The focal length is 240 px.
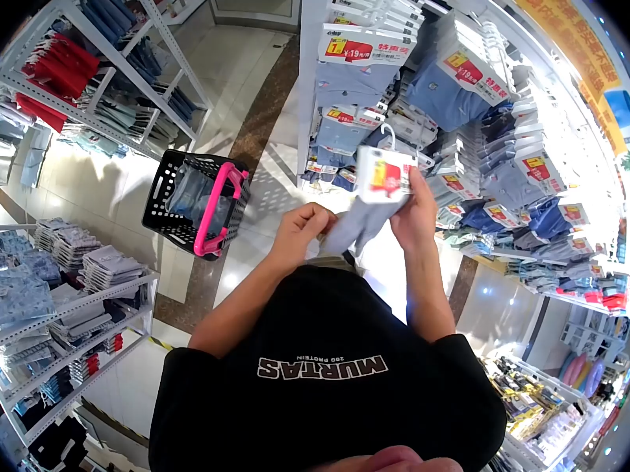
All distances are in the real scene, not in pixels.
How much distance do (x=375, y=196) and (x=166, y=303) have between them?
1840 mm

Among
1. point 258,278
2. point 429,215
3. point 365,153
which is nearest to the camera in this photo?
point 365,153

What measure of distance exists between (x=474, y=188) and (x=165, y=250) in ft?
5.904

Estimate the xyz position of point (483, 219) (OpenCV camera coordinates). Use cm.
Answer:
(51.2, -6.1, 60.4)

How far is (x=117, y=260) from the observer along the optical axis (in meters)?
1.113

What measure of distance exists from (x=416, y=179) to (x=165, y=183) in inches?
45.59

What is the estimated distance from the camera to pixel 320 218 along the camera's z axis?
1.052 ft

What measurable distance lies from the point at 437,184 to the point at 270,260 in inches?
18.27

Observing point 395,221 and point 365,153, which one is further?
point 395,221

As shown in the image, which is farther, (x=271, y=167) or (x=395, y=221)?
(x=271, y=167)

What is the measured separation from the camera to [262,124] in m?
1.546

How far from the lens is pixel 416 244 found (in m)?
0.350

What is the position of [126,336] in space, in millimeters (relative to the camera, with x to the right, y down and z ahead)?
(-1415, 716, 1269)

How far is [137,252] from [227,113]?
1236mm

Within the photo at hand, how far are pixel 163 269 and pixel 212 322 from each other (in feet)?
4.883

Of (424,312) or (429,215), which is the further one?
(424,312)

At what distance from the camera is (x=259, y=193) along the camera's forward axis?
153.7cm

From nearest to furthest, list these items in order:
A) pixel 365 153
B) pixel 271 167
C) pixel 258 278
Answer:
1. pixel 365 153
2. pixel 258 278
3. pixel 271 167

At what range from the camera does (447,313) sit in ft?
1.217

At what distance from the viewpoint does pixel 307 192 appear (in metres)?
1.503

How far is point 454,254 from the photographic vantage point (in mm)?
1761

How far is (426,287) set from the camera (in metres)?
0.365

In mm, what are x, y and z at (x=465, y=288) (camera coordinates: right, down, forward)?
(1371, 461, 1855)
